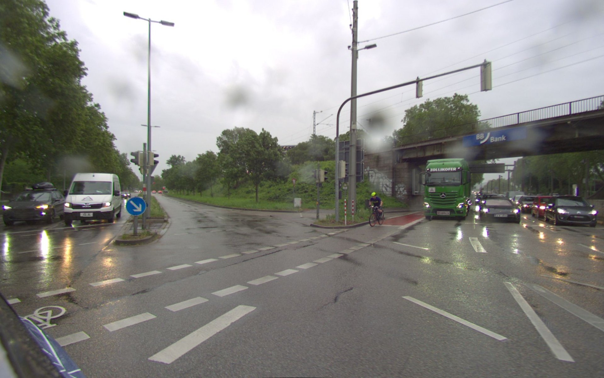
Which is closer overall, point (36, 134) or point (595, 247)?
point (595, 247)

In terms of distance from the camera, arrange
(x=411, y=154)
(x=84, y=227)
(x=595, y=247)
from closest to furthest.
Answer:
(x=595, y=247) < (x=84, y=227) < (x=411, y=154)

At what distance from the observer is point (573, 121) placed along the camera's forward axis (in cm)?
2004

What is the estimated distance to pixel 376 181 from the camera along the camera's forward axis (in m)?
37.2

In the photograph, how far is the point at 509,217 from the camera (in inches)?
687

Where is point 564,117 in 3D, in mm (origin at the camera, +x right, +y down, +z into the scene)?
(18103, -4672, 21279)

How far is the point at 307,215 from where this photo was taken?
24.5m

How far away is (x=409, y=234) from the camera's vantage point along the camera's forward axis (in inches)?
487

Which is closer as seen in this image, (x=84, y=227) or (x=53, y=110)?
(x=84, y=227)

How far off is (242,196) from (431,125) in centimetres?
3494

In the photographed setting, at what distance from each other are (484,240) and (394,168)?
25059 mm

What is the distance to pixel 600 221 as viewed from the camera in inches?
593

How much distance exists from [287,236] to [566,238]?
10091 millimetres

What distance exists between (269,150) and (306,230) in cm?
2225

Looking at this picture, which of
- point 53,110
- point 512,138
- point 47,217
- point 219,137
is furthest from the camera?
point 219,137

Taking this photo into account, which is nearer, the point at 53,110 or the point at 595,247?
the point at 595,247

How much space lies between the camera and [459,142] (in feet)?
93.6

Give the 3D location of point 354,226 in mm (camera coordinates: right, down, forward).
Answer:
(2717, 1787, 15060)

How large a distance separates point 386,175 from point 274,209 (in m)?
14.2

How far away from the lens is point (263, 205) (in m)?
32.5

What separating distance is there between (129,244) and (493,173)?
70.2 m

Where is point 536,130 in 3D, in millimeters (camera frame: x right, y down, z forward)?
(17435, -4084, 22908)

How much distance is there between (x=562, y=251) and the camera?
8477mm
